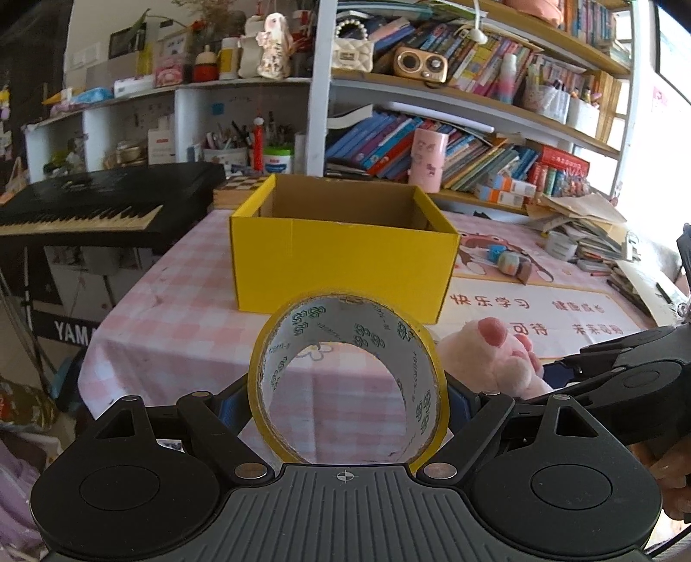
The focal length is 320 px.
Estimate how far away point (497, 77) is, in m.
0.654
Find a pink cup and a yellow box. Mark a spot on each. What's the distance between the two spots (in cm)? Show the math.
Pink cup: pixel (428, 151), depth ~ 71.8 cm
Yellow box: pixel (380, 241), depth ~ 30.9 cm
Gap across the image ~ 34.7 cm
Depth gap = 71.8 - 30.9 = 40.9 cm
Straight-line distance = sqrt(gap across the image**2 + depth gap**2) = sqrt(34.7**2 + 40.9**2) = 53.6 cm
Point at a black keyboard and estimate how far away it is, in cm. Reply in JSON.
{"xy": [147, 205], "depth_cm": 59.4}
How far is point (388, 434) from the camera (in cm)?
34.4
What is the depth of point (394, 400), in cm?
31.2
